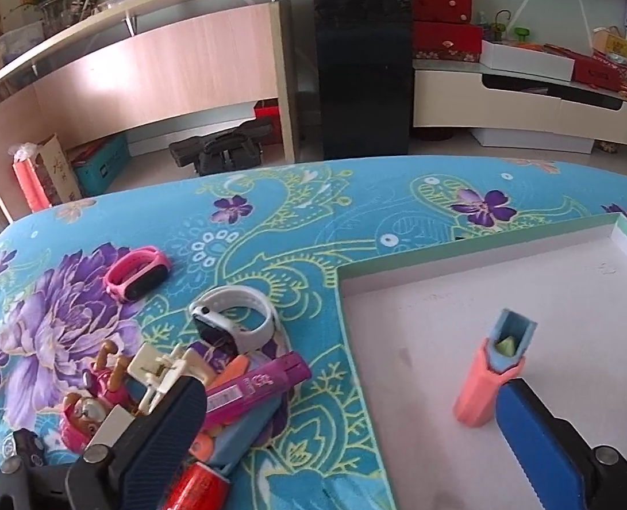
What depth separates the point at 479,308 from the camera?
0.750 ft

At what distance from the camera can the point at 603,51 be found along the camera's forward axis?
110.4cm

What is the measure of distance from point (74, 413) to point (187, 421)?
14.3 cm

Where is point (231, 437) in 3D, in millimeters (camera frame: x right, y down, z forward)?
(-47, 98, 171)

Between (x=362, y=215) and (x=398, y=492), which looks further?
(x=362, y=215)

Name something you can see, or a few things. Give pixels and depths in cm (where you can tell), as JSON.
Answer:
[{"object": "white watch", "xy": [239, 319]}, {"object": "pink band", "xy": [138, 273]}, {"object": "red-capped bottle", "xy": [186, 509], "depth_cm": 13.9}, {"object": "purple tube", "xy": [256, 385], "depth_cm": 18.3}, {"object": "white tray", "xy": [486, 248], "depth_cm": 24.7}]

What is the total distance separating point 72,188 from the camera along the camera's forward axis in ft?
3.99

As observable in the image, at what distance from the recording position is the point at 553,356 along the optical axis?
0.620ft

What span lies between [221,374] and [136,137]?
5.602 feet

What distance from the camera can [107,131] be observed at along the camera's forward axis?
4.352 ft

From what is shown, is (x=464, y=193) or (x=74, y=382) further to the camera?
(x=464, y=193)

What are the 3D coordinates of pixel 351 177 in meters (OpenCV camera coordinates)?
(0.039, -0.080, 0.361)

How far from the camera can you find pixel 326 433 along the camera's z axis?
0.18 metres

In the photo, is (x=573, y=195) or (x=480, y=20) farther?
(x=480, y=20)

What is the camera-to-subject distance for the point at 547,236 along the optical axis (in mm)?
250

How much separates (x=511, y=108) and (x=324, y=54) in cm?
73.7

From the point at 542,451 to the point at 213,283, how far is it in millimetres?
254

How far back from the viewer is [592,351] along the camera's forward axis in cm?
18.3
